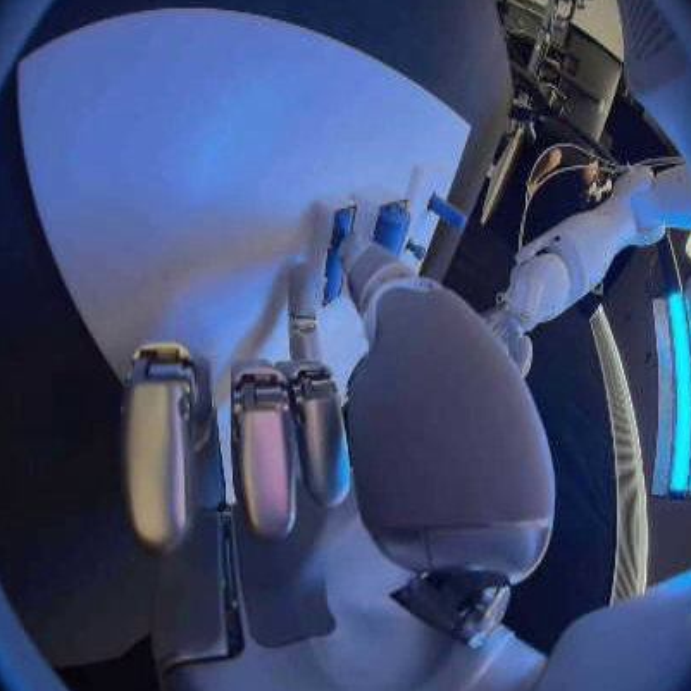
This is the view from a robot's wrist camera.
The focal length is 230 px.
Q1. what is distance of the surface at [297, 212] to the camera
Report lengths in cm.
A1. 11.0

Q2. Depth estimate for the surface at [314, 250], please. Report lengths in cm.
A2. 13.6

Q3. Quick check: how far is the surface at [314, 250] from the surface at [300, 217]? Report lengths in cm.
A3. 2.4

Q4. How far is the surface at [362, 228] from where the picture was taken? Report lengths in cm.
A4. 14.8

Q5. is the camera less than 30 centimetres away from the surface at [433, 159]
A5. yes

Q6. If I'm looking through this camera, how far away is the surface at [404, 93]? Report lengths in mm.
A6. 118

